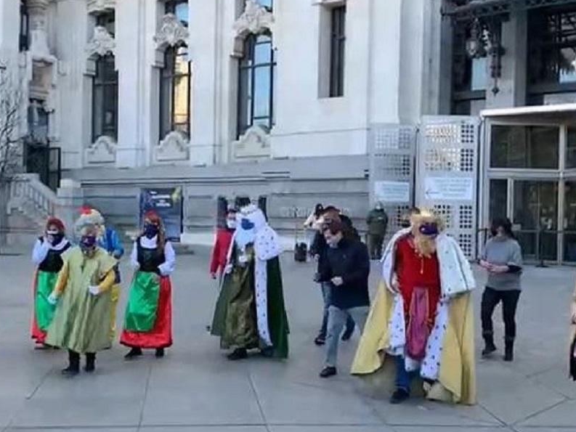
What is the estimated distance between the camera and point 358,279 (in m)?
8.39

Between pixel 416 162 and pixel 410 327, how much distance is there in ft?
53.6

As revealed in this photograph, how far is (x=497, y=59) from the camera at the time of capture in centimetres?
2430

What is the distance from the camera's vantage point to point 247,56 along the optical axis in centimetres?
3190

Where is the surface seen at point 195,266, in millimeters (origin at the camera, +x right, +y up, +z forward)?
(-2426, -1328, 22424)

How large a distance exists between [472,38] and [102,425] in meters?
20.1

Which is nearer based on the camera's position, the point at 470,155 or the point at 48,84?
the point at 470,155

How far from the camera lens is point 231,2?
31.6 metres

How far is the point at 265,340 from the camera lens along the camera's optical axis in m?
9.38

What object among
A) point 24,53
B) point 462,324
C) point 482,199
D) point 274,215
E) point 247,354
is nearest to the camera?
point 462,324

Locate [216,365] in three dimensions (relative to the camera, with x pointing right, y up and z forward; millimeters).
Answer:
(-751, -1580, 9050)

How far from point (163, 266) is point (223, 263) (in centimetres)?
110

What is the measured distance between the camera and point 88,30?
1430 inches

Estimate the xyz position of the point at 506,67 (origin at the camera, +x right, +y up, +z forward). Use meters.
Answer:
(6.18, 4.21, 24.25)

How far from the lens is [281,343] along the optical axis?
944 centimetres

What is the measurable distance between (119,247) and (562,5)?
1710cm

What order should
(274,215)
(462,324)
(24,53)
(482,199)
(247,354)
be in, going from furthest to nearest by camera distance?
(24,53) → (274,215) → (482,199) → (247,354) → (462,324)

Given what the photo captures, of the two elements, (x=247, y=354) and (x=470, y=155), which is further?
(x=470, y=155)

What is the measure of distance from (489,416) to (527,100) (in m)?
18.9

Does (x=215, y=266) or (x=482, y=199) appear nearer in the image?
(x=215, y=266)

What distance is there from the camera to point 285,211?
26.8 m

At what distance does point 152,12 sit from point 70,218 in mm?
8845

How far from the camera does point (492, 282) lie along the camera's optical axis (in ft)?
31.4
